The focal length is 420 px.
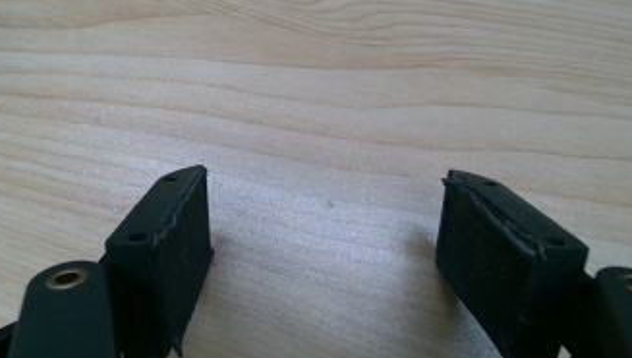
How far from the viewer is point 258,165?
119 millimetres

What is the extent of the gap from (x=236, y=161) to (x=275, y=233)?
25 mm

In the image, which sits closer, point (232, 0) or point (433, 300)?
point (433, 300)

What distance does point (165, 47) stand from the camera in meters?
0.14

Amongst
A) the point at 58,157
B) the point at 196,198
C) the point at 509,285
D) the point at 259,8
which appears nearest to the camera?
the point at 509,285

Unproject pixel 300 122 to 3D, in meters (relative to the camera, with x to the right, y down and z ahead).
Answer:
(-0.005, -0.017, 0.127)

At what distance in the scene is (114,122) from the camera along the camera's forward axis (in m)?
0.12

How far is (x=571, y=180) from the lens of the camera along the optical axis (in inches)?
4.82

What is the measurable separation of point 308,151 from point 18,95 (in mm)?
93

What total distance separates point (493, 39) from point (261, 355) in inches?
5.03

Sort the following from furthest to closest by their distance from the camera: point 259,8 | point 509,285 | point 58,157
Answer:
point 259,8, point 58,157, point 509,285

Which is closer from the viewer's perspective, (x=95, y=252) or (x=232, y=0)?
(x=95, y=252)

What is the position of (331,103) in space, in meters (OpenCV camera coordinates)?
(0.005, -0.023, 0.131)

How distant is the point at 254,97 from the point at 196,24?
0.131ft

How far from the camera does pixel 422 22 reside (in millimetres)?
153

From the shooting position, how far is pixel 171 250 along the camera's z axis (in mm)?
72

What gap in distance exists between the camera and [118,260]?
66mm

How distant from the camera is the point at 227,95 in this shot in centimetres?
13.1

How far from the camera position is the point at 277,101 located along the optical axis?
13.1 cm

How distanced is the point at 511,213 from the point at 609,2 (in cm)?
14.0

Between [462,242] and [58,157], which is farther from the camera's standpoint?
[58,157]

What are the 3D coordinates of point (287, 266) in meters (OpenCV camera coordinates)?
(-0.007, 0.022, 0.105)

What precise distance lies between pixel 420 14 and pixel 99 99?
114mm
